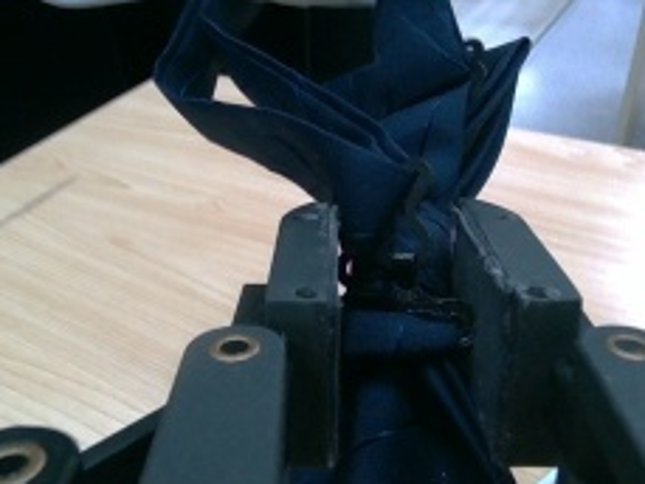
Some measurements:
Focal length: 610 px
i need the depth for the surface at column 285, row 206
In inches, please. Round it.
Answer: Roughly 17 inches.
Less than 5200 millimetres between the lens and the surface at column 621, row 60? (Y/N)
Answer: Y.
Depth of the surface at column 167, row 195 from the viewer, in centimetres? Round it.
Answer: Roughly 45 centimetres.
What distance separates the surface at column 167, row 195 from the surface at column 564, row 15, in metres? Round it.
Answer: Roughly 2.53 metres.
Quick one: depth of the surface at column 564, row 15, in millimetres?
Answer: Roughly 2509 millimetres.
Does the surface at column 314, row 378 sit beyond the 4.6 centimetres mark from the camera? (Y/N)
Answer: Y.
